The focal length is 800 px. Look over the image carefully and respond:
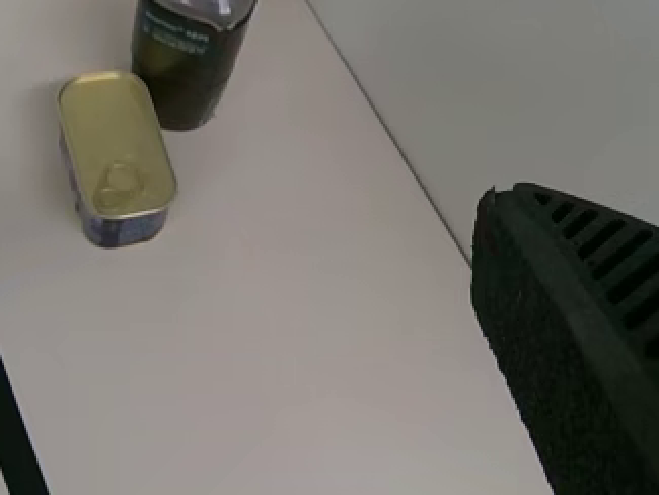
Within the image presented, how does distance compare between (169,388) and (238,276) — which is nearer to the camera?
(169,388)

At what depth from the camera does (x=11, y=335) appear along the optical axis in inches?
17.36

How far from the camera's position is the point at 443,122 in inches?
21.26

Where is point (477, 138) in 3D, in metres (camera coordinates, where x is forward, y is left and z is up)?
(0.517, -0.094, 0.070)

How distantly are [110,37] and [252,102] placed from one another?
113 millimetres

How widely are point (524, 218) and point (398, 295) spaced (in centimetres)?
42.9

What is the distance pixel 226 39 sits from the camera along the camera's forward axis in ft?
1.476

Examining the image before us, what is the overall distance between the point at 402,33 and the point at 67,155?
0.787 ft

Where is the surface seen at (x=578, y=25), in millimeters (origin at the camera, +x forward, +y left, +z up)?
(424, -132, 118)

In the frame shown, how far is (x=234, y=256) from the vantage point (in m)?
0.506

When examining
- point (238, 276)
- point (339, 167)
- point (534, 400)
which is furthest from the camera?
point (339, 167)

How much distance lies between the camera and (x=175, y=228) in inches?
19.76

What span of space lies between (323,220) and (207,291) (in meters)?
0.097

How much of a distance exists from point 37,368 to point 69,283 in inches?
2.11

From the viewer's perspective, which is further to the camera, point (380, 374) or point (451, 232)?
point (451, 232)

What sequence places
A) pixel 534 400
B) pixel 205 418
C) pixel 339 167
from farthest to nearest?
pixel 339 167 > pixel 205 418 > pixel 534 400

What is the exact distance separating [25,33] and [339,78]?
9.14 inches

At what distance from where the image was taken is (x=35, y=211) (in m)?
0.477

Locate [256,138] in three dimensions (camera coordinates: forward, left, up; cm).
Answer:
(55.1, 5.1, 7.6)

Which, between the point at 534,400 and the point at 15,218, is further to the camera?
the point at 15,218

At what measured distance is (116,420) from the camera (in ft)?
1.445

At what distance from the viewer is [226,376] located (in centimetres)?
47.1

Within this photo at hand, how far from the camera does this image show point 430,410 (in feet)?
1.646
